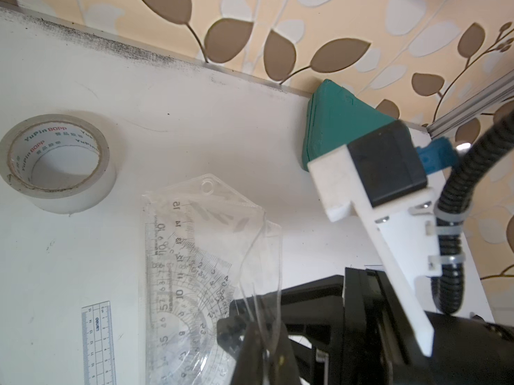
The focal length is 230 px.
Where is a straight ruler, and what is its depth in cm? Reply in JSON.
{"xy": [96, 314], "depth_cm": 25.6}
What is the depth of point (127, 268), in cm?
28.2
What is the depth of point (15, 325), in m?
0.230
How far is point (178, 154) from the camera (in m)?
0.356
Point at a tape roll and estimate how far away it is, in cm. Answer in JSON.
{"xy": [20, 153], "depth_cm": 25.1}
